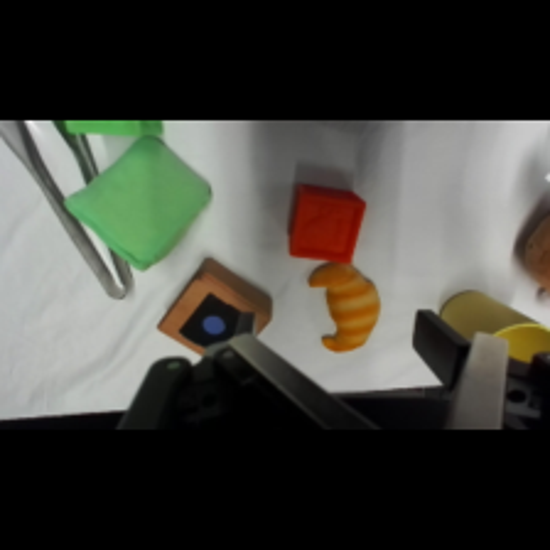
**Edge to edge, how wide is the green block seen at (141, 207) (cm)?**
10 cm

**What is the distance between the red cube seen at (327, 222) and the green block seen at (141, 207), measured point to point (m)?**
0.16 m

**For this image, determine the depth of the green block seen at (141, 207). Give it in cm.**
25 cm

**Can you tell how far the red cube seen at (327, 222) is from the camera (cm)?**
26 cm

